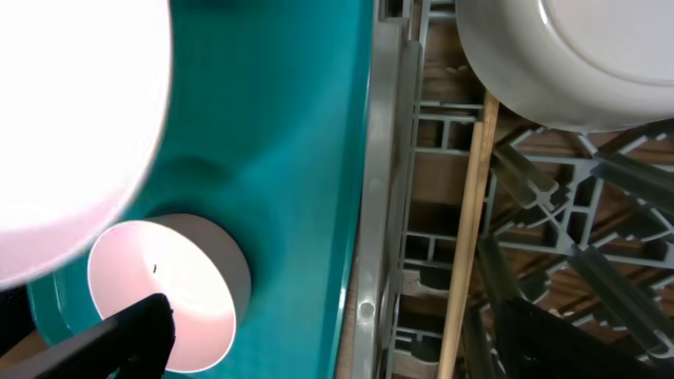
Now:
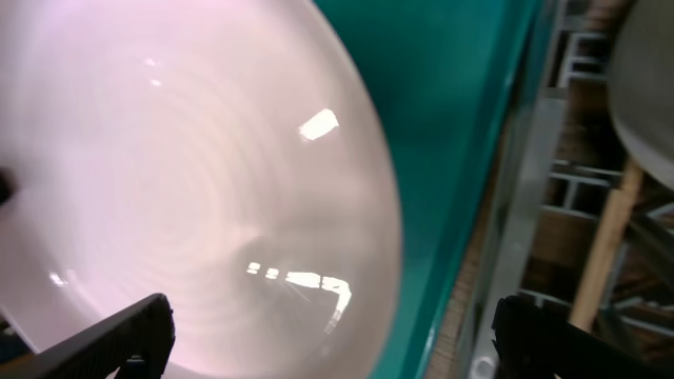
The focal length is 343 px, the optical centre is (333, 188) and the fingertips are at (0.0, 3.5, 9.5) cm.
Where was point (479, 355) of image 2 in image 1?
[362, 297]
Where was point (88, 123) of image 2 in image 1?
out of view
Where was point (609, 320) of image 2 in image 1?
[487, 247]
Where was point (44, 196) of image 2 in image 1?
out of view
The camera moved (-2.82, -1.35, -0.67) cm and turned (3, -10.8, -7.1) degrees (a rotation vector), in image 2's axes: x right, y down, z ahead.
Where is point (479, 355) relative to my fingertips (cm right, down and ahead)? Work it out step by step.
Match in image 1: (362, 297)
Lens distortion: small
Corrected for the turn = (362, 297) rotated by (-3, 10.8, 7.1) degrees = (414, 328)
Shift in x = 414 - 479 = -65 px
Pixels from centre = 414 - 333 = 81 px
Depth = (focal length × move right - pixels from centre × move ahead) / shift = (343 × (-2.82) - 81 × (-0.67)) / (-65) = (-967.26 - (-54.27)) / (-65) = -912.99 / (-65) = 14.0 cm
Right of the camera = (x - centre x) × depth / focal length = (479 - 333) × 14.0 / 343 = 6.0 cm
Down from the camera = (y - centre y) × depth / focal length = (355 - 188) × 14.0 / 343 = 6.8 cm
From the fingertips = (right, down, depth) - fingertips = (6.0, 6.8, 14.0) - (0.0, 3.5, 9.5) = (6.0, 3.3, 4.5) cm
Between the fingers? no
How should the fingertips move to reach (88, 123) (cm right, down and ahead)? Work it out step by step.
Match in image 1: out of view, so can't triangulate
Depth ≈ 13.2 cm
Right of the camera ≈ -9.6 cm
Down from the camera ≈ -2.5 cm
From the fingertips = (right, down, depth) - fingertips = (-9.6, -2.5, 13.2) - (0.0, 3.5, 9.5) = (-9.6, -6.0, 3.7) cm
Between the fingers? no
